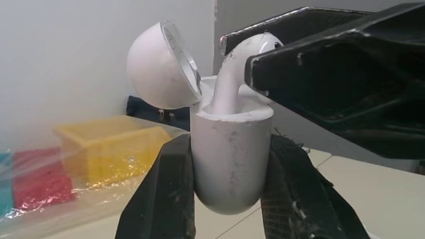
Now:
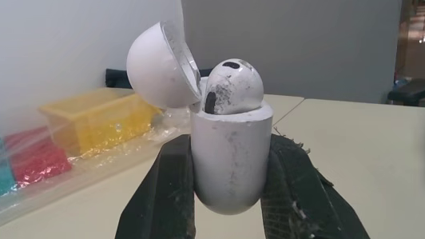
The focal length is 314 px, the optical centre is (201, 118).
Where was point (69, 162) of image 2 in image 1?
[72, 194]
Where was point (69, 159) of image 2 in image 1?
[73, 190]
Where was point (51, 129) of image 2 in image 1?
[63, 153]
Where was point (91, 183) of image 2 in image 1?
[92, 221]
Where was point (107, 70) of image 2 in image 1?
[129, 97]
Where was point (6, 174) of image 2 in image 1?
[5, 198]
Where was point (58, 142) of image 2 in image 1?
[66, 169]
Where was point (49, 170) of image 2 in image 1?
[50, 200]
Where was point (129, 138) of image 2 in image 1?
[140, 175]
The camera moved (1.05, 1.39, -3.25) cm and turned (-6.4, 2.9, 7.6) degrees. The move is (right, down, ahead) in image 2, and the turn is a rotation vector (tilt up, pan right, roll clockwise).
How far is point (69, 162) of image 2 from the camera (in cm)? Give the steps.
Same point in image 1: (72, 194)
Lens distortion: small
Without the rotation = (72, 194) rotated by (6.4, -2.9, -7.6) degrees = (65, 176)
Parallax in y = 176 - 162 = 14 px
Pixels from centre = 176 - 118 = 58 px
Depth = (focal length × move down - pixels from centre × move ahead) / parallax = (314 × 1.39 - 58 × (-3.25)) / 14 = (436.46 - (-188.5)) / 14 = 624.96 / 14 = 44.6 cm
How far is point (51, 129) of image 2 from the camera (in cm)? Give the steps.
Same point in image 1: (63, 153)
Lens distortion: small
Without the rotation = (63, 153) rotated by (6.4, -2.9, -7.6) degrees = (49, 138)
Parallax in y = 138 - 129 = 9 px, too small to triangulate
Depth by eye ≈ 51.3 cm
